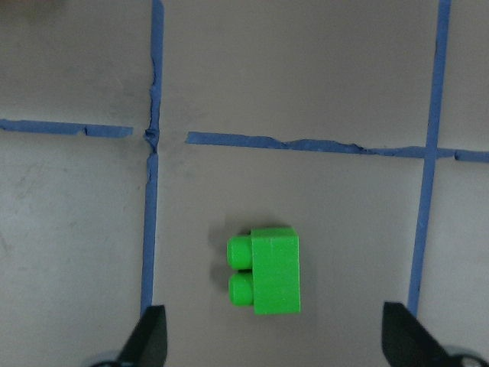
### Verify: TCP axis passes within 3 cm of the green block.
Yes.

### Is the green block still farther away than 20 cm along the line the tool tip is pointing?
No.

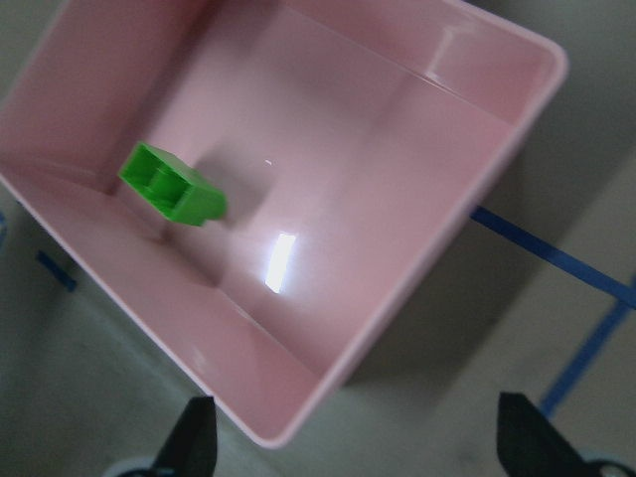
### Is the green block still farther away than 39 cm along the line the tool tip is pointing?
No.

